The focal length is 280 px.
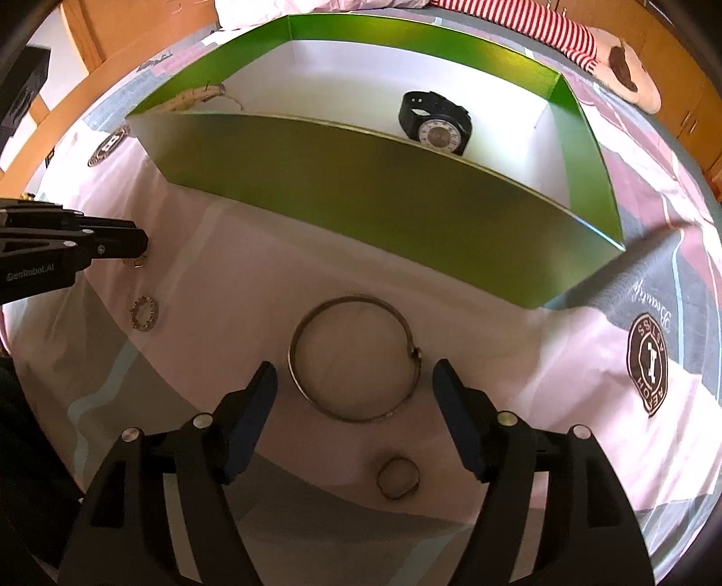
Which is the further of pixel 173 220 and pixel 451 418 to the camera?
pixel 173 220

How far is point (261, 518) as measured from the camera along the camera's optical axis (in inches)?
3.73

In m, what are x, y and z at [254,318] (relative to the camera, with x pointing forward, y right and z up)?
(0.132, -0.051, -0.012)

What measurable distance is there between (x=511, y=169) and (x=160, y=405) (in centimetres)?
27.5

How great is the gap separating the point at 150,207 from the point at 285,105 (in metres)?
0.142

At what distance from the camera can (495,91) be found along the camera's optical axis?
7.17 inches

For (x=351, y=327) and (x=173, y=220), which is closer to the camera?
(x=351, y=327)

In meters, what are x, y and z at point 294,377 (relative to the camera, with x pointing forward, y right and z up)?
(0.121, -0.028, -0.038)

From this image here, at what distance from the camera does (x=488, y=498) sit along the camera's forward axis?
4.7 centimetres

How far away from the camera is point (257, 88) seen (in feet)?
0.679

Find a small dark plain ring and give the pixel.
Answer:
(398, 478)

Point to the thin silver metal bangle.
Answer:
(354, 356)

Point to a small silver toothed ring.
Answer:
(145,313)

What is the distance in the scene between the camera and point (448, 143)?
0.156 meters

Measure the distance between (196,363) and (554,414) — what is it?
0.191m

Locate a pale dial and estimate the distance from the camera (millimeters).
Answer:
[436, 124], 148 millimeters

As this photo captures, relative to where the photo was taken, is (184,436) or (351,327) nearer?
(184,436)

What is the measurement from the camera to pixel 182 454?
2.20 inches

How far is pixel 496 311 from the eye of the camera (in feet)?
0.434

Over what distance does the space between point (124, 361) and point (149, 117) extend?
0.475ft

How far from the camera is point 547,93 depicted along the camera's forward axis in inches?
6.10
